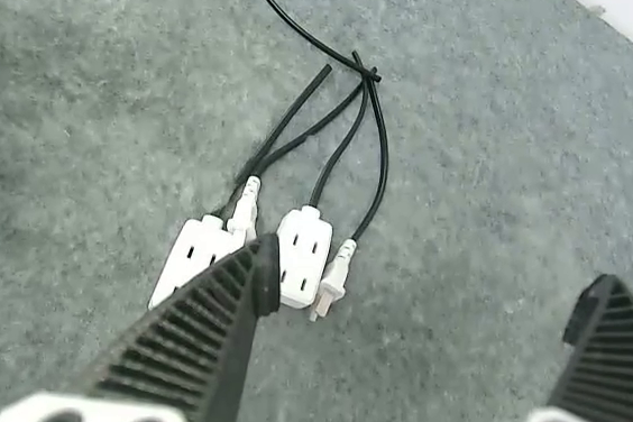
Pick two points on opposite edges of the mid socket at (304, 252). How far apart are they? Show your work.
True span ≈ 5.8 cm
Endpoints: (304, 205), (304, 308)
Apparent span = 308 - 205 = 103 px
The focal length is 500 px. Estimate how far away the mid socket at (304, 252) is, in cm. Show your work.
Distance = focal length * true span / apparent span = 500 * 5.8 / 103 = 28.2 cm
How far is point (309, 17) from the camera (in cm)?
35.7
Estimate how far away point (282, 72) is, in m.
0.332
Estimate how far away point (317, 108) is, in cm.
33.2
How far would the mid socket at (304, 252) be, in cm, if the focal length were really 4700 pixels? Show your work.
Distance = focal length * true span / apparent span = 4700 * 5.8 / 103 = 264.7 cm
